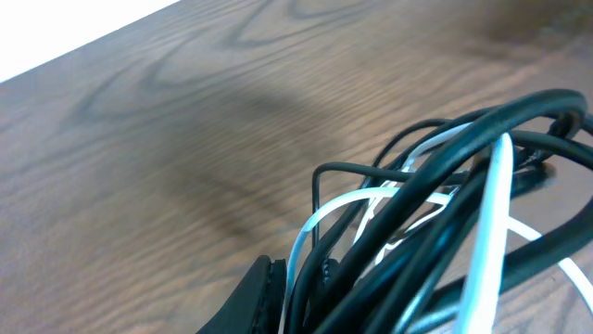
Q: Tell me the distance from the camera to pixel (333,110).
A: 35 centimetres
Q: What's the depth to pixel (535,296)?
A: 28 centimetres
Q: Which object lies further away from the lens, pixel (359,60) or pixel (286,221)?
A: Pixel (359,60)
